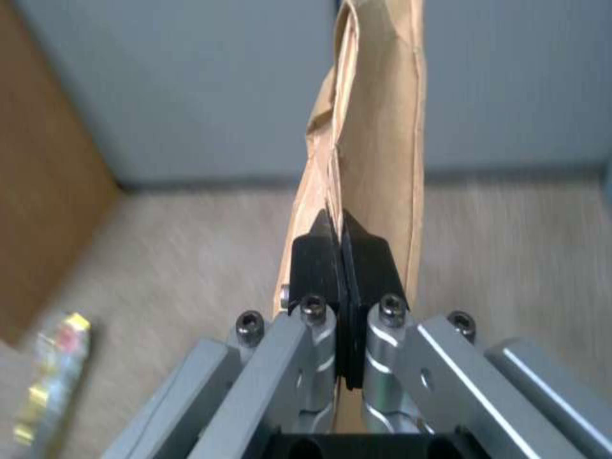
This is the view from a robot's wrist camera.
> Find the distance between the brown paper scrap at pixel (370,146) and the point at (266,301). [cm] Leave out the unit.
42.5
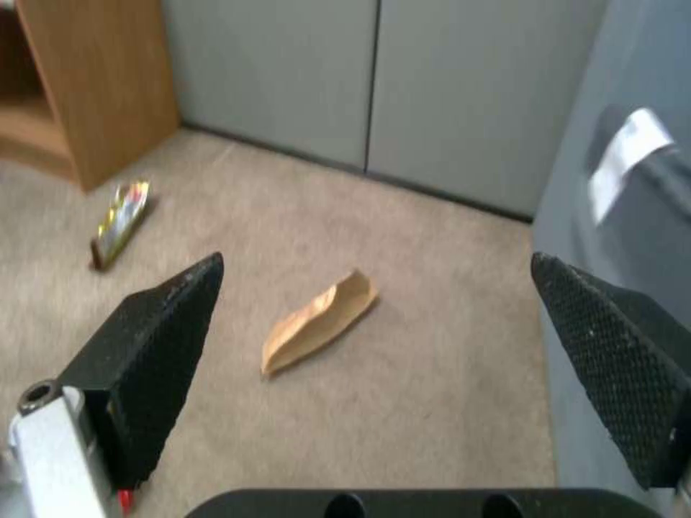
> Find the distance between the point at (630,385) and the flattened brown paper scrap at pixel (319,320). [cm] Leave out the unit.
46.9
